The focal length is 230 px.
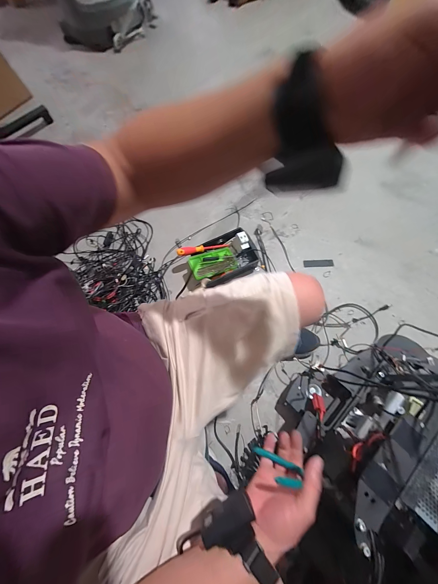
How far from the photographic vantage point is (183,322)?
0.420 metres

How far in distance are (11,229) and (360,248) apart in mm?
1131

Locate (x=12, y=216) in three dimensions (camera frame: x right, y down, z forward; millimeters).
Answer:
(-168, -62, 189)

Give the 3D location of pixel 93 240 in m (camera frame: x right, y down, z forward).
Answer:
(-0.578, -0.237, 1.074)

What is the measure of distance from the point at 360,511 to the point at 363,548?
45mm

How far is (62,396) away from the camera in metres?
0.227

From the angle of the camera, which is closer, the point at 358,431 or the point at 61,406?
the point at 61,406

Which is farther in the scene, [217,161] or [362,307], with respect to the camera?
[362,307]

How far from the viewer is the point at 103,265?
996mm

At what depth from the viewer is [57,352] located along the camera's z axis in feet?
0.724

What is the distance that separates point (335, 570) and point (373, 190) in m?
1.355

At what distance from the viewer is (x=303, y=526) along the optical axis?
308mm

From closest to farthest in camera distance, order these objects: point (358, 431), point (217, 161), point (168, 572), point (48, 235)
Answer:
point (48, 235), point (217, 161), point (168, 572), point (358, 431)

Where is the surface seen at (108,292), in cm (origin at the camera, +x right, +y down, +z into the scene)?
(-41.6, 0.1, 89.1)

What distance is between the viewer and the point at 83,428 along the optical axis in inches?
9.23

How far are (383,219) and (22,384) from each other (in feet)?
4.335

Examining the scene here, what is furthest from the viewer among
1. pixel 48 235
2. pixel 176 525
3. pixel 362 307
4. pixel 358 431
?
pixel 362 307

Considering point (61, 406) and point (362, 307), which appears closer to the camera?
point (61, 406)

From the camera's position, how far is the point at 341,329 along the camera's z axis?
0.883 meters

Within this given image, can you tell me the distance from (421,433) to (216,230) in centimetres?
91.2

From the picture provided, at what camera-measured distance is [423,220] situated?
1.029m

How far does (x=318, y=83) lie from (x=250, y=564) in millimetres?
501

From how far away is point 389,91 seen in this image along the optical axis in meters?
0.168
